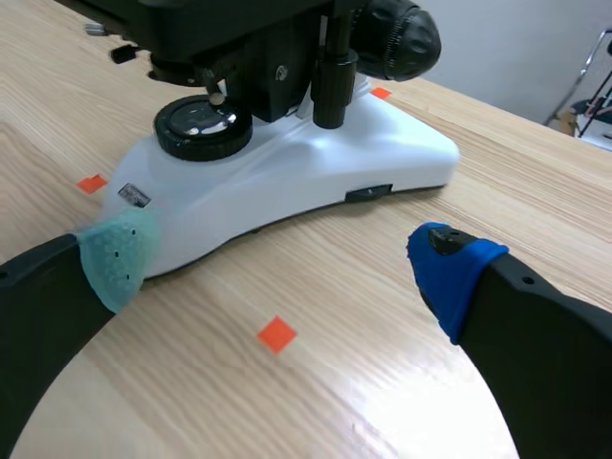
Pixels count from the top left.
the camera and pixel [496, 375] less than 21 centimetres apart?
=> yep
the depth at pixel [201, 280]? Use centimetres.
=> roughly 26.5 centimetres
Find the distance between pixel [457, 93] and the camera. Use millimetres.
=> roughly 471 millimetres
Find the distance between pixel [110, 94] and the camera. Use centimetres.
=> roughly 42.0 centimetres
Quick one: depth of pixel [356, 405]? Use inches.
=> roughly 8.5 inches
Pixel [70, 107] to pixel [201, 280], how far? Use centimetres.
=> roughly 27.9 centimetres
